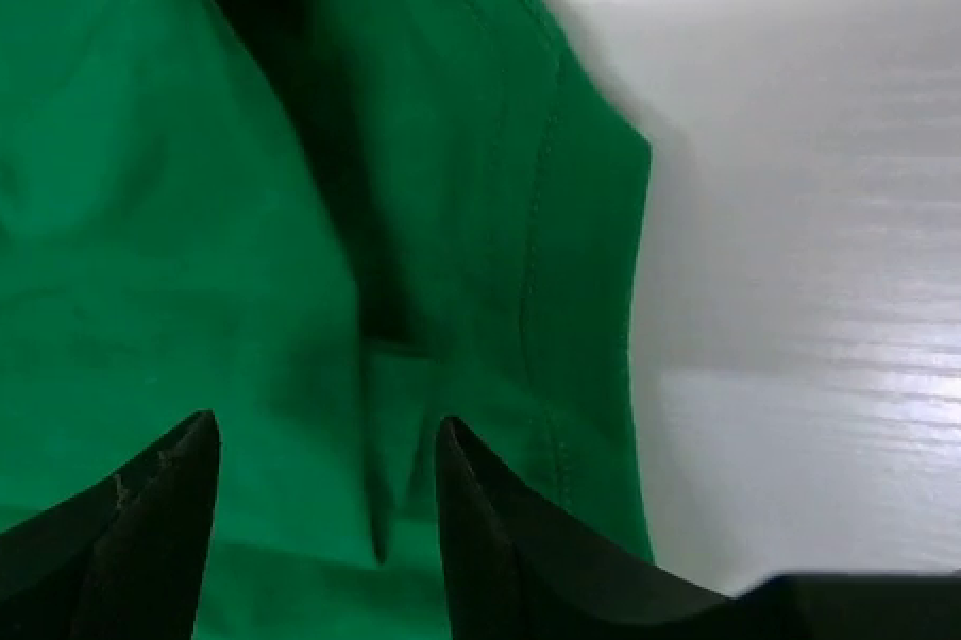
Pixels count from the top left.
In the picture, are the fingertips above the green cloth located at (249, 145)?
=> No
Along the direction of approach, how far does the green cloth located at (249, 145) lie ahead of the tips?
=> 4cm
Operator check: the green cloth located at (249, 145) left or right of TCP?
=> Left
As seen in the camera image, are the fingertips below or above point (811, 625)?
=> Above
